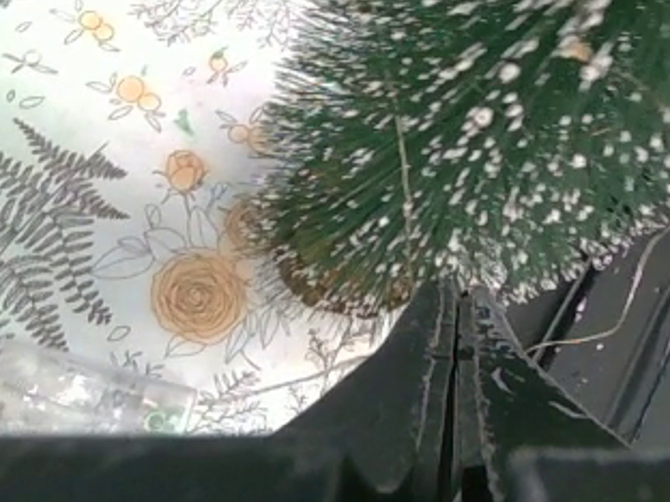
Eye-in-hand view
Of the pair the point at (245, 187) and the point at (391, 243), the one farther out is the point at (245, 187).
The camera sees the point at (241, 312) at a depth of 380 mm.
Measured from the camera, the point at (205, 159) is 393 mm away.
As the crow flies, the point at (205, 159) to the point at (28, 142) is 72 mm.
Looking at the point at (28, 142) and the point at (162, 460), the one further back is the point at (28, 142).
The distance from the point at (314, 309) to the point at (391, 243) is 179 mm.
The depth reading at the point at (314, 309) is 390 mm.
